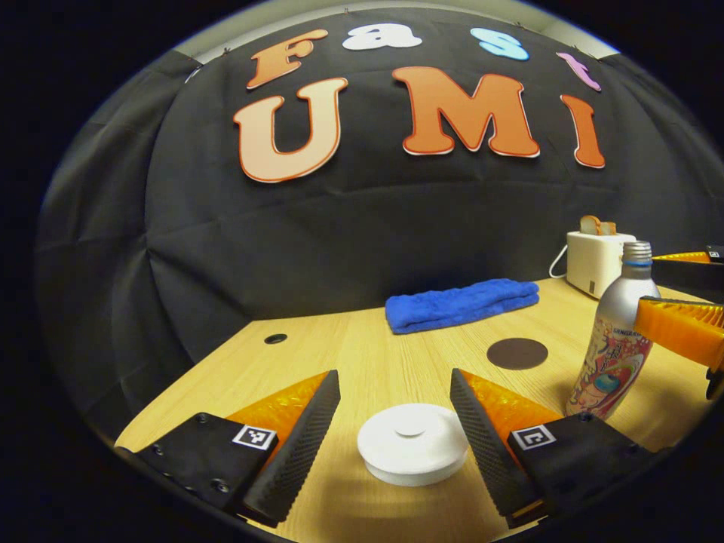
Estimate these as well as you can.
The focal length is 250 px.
depth at the dark round coaster located at (516, 354) (cm) = 28
nearer of the spot at pixel (470, 202) and the table located at (375, 354) = table located at (375, 354)
the white teacup located at (412, 452) depth value (cm) = 12
the spot at pixel (590, 239) depth (cm) = 35
